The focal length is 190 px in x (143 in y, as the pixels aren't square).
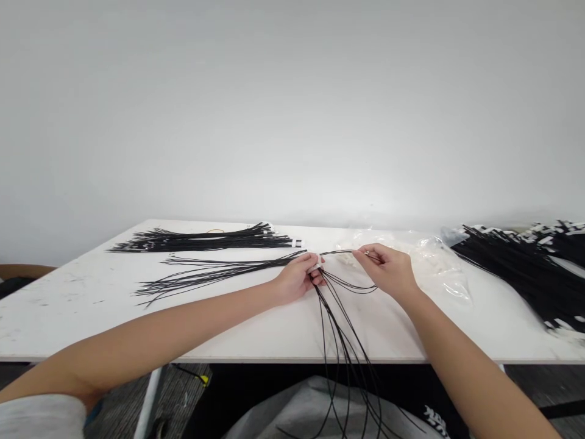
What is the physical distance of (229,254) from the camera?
44.9 cm

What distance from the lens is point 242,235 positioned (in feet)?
1.708

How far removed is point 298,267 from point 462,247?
0.465 meters

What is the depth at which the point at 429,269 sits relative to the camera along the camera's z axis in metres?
0.390

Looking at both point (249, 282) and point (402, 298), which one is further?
point (249, 282)

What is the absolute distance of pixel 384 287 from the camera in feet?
0.910

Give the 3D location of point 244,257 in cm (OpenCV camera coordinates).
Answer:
(-10.4, 11.0, 43.8)

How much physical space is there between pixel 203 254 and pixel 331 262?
289mm

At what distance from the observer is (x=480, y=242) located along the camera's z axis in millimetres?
466

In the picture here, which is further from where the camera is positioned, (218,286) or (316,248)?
(316,248)

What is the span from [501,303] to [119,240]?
2.690 ft

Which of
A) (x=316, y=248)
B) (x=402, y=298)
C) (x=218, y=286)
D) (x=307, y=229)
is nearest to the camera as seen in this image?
(x=402, y=298)

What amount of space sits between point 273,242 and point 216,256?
13.1cm

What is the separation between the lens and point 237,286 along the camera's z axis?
1.191 feet

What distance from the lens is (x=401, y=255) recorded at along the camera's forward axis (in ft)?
0.909

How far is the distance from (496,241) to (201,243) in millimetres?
762

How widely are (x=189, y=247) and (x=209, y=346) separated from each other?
28.3 centimetres

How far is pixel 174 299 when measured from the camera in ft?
1.112

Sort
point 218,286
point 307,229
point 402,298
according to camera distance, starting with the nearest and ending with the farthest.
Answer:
point 402,298 < point 218,286 < point 307,229

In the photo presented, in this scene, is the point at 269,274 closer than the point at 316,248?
Yes

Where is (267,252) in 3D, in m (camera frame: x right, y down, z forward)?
(-0.055, 0.101, 0.450)

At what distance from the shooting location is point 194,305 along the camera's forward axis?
27.4 cm

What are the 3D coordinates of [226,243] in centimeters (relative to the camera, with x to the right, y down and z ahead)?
(-15.8, 7.8, 48.5)
